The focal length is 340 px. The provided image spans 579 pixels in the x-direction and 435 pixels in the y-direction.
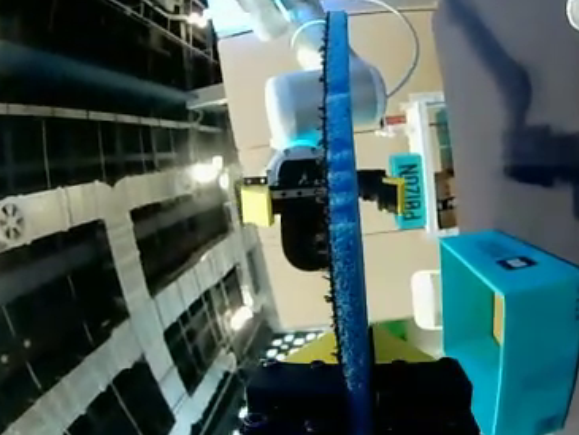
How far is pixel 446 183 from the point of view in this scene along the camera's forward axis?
1.68 m

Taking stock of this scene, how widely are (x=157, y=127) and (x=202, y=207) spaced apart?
1.87 metres

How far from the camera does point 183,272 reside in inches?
237.52

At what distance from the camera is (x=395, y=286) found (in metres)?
2.60

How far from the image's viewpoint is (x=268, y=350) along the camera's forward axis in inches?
337.82

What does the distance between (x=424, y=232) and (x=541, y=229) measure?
2.06 meters

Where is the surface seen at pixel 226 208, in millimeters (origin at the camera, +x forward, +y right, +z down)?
(7548, -1451, -185)

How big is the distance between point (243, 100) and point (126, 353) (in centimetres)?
422.1

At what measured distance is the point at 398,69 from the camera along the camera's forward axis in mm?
1948

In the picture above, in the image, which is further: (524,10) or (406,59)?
(406,59)

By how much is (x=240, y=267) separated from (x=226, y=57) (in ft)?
20.40

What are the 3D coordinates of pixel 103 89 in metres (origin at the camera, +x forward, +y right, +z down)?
(4.446, -3.038, -1.887)

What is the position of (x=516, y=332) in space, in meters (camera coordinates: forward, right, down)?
(0.335, 0.277, 0.153)

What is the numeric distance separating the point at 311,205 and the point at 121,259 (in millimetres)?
5209

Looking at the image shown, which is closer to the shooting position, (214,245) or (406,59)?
(406,59)

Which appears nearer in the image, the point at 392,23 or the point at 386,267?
the point at 392,23

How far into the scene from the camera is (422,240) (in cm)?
243.2

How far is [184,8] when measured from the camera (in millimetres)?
5958

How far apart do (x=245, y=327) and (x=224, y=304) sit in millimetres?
1081

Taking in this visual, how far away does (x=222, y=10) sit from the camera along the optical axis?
1.80 meters

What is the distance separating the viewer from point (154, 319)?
16.920ft

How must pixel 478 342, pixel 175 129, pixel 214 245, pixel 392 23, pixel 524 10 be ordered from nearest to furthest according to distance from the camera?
pixel 524 10
pixel 478 342
pixel 392 23
pixel 175 129
pixel 214 245

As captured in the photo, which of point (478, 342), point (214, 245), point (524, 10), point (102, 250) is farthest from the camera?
point (214, 245)
